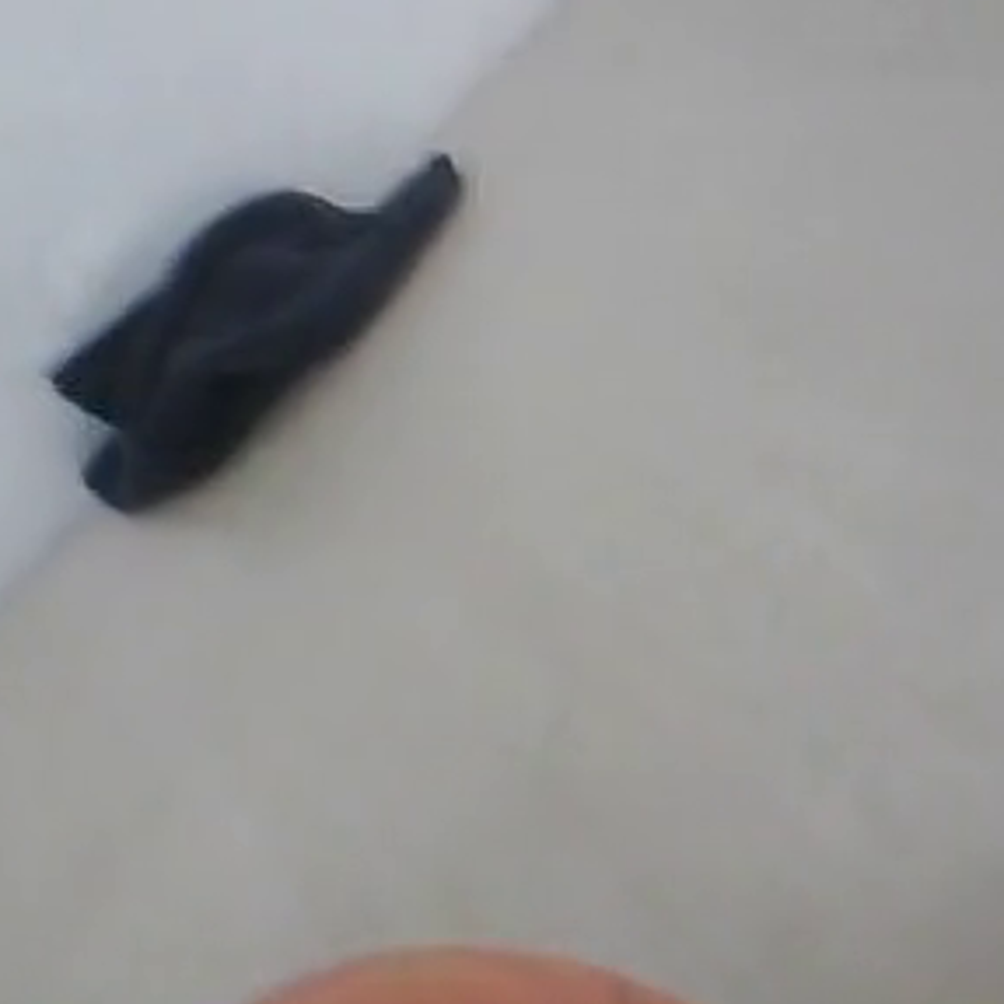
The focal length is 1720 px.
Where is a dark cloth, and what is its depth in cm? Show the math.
Location: (274, 288)
Opposite edges: (191, 241), (314, 371)
Apparent span = sqrt((314 - 191)^2 + (371 - 241)^2) = 179 px
Real span: about 8.1 cm
Distance from the camera = focal length * real span / apparent span = 1720 * 8.1 / 179 = 77.8 cm
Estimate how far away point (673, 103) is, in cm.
64.8
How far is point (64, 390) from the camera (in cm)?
79.2
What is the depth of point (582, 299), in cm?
58.9
